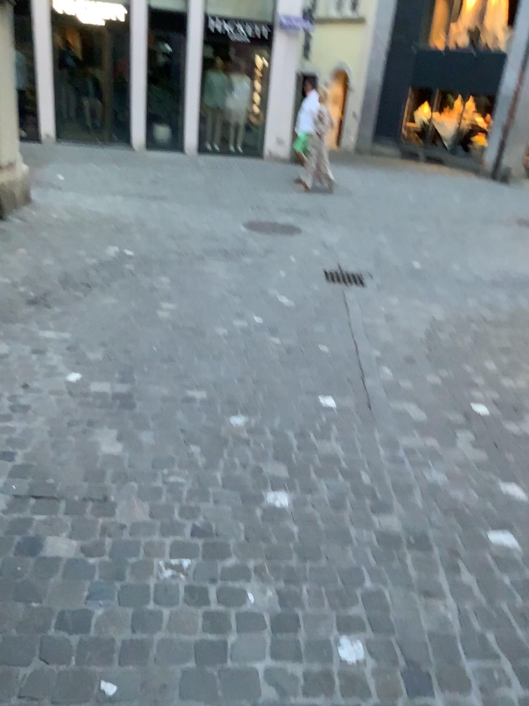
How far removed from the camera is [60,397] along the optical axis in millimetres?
2904

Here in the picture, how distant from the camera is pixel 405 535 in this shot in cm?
217

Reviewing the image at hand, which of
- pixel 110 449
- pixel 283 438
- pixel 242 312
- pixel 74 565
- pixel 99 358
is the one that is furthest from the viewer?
pixel 242 312

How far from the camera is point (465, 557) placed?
2.08 m

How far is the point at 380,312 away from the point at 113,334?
89.7 inches

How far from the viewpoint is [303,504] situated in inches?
89.9

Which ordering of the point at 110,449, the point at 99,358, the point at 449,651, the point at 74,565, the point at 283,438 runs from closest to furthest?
the point at 449,651
the point at 74,565
the point at 110,449
the point at 283,438
the point at 99,358

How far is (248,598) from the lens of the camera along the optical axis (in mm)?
1793

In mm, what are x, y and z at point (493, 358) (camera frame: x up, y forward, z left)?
(-93, 4105, -1615)

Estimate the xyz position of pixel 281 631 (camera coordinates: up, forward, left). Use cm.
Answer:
(-83, 169, -5)

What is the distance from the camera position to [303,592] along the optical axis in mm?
1842

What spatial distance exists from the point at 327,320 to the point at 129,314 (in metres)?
1.52

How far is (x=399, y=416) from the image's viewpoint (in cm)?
313

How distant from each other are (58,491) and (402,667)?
133 cm

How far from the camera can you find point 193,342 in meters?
3.85

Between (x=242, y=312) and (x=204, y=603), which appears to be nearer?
(x=204, y=603)

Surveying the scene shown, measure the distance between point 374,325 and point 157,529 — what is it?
2.95m

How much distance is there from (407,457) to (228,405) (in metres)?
0.93

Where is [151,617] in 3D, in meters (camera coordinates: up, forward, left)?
(-0.78, 1.68, 0.32)

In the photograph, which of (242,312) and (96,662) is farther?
(242,312)

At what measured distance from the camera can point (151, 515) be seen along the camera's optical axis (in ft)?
6.93

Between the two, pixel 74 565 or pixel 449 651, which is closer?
pixel 449 651

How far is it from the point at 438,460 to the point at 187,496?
3.95 feet
